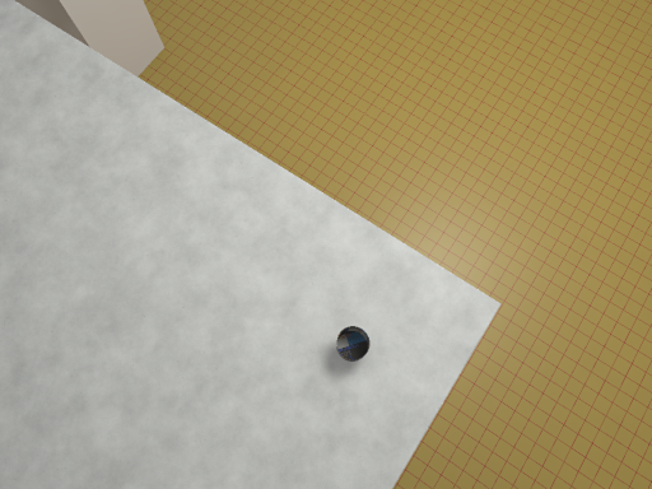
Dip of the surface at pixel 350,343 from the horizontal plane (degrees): 0
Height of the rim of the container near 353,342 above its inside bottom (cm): 4
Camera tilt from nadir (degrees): 18
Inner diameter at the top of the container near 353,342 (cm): 5
